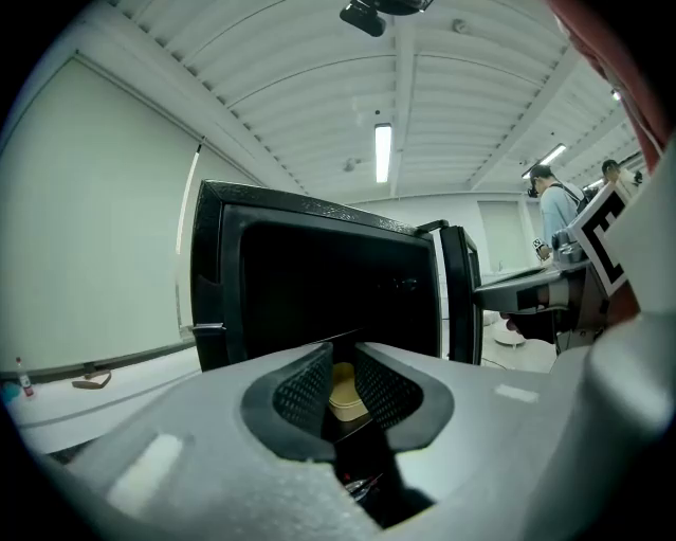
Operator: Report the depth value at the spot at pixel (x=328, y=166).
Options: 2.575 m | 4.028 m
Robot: 2.575 m
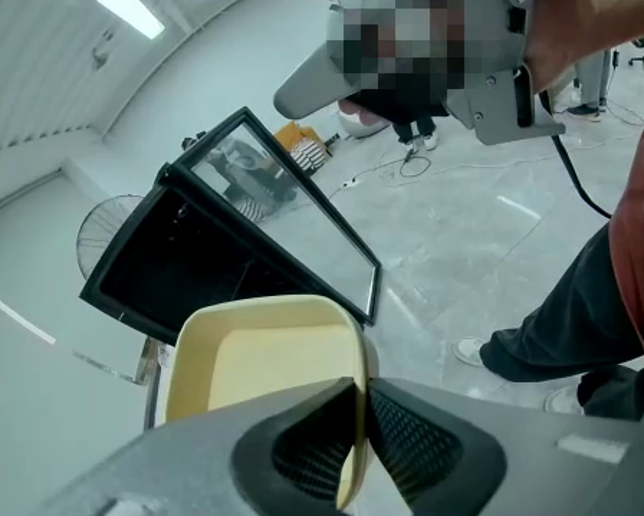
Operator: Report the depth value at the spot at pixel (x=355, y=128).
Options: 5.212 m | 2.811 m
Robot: 2.811 m
